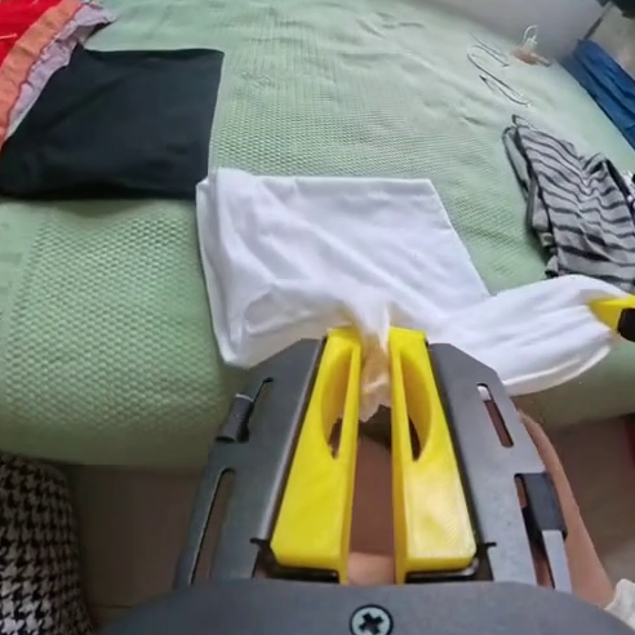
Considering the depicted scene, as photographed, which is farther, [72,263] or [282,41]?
[282,41]

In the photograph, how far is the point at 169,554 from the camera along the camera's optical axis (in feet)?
2.12

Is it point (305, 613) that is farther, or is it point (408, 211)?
point (408, 211)

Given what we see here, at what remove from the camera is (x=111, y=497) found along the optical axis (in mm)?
679

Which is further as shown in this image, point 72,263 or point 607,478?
point 607,478

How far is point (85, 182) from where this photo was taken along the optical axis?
359 millimetres

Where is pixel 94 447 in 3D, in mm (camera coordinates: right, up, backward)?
(-223, -120, -310)

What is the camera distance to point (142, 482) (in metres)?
0.71

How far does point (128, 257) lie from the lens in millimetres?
361

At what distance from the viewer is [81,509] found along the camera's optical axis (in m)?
0.64

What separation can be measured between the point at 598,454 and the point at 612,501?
202mm

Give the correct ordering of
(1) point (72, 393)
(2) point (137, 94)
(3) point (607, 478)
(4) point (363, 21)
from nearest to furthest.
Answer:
1. (1) point (72, 393)
2. (2) point (137, 94)
3. (4) point (363, 21)
4. (3) point (607, 478)

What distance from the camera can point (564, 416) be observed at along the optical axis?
468mm

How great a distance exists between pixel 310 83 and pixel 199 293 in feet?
1.43

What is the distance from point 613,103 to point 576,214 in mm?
1340

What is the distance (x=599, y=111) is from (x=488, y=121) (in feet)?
3.67

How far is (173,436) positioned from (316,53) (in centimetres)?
71.2

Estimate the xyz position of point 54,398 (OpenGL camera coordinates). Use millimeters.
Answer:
(-250, -68, -291)

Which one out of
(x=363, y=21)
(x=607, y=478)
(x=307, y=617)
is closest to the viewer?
(x=307, y=617)

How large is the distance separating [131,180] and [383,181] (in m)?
0.31

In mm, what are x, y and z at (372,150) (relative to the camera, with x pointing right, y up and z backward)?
(76, 253, -514)

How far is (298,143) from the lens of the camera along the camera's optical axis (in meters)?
0.47

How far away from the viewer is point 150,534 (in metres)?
0.66
